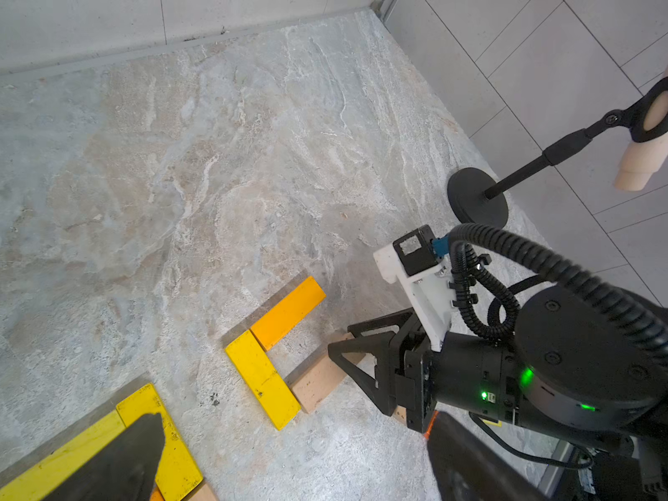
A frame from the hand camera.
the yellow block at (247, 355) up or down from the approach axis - down
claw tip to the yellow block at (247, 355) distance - 7.3 inches
